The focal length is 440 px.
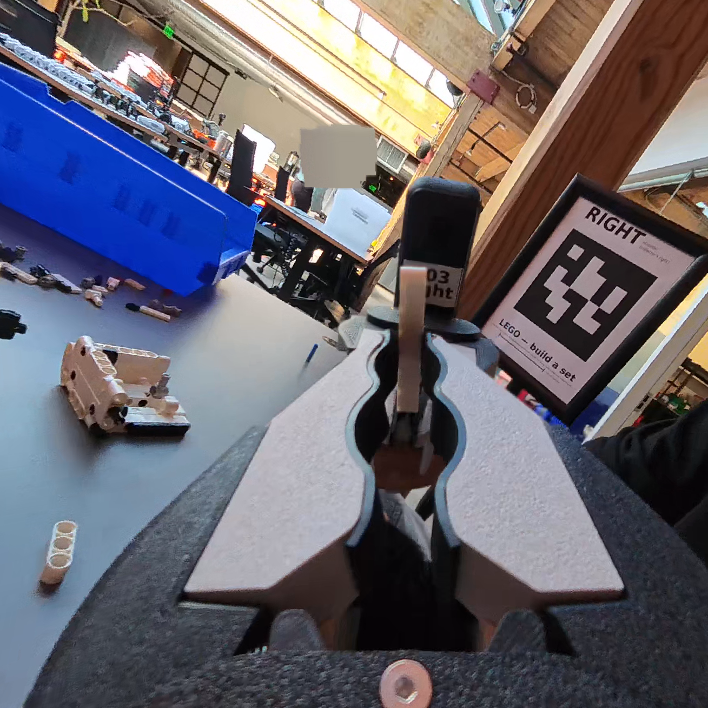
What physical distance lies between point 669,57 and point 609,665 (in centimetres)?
103.5

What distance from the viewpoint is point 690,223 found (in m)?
3.829

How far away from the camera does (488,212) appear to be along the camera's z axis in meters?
0.908

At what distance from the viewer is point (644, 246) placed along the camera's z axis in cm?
58.2

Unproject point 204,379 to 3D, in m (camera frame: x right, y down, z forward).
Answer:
(-0.114, 0.023, 0.366)

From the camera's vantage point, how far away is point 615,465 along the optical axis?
39.6cm

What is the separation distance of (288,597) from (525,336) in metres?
0.688

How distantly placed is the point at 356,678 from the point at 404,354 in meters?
0.100

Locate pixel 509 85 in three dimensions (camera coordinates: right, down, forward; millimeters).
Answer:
(1831, -3038, 5040)

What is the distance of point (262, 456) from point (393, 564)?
204 millimetres

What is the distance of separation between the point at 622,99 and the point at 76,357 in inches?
36.54

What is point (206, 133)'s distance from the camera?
4989mm

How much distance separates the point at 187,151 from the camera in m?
4.541

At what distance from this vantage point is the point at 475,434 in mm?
90

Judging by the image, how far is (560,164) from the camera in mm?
792

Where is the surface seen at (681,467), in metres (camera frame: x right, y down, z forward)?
(0.294, 0.102, 0.344)

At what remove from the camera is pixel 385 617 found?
0.221 m
